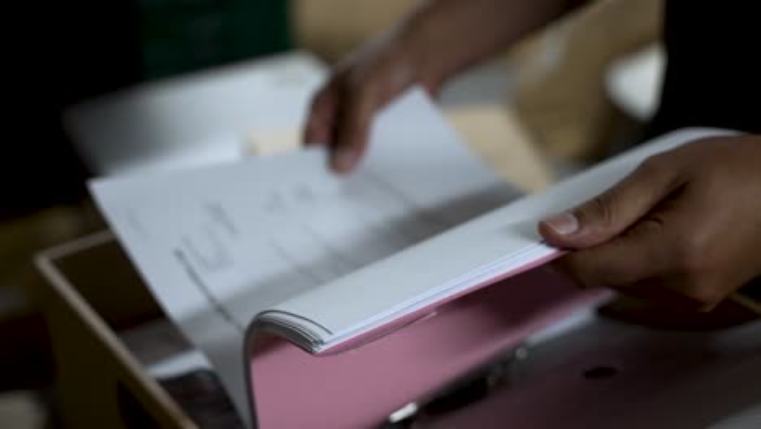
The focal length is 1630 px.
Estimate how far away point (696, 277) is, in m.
0.70
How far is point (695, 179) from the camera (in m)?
0.70
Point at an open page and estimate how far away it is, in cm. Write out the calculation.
Pixel: (447, 262)
Edge pixels: (262, 327), (724, 132)
Size in the image = √((724 − 262)² + (327 − 132)²) = 501 px
True size ≈ 21.1 cm
Distance = focal length × true size / size in the image = 1630 × 21.1 / 501 = 68.6 cm
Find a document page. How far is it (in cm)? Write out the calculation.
Pixel: (290, 223)
Edge pixels: (140, 272), (478, 161)
Size in the image = √((478 − 140)² + (272 − 161)²) = 356 px
True size ≈ 18.9 cm
Distance = focal length × true size / size in the image = 1630 × 18.9 / 356 = 86.5 cm
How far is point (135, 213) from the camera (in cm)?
85.1
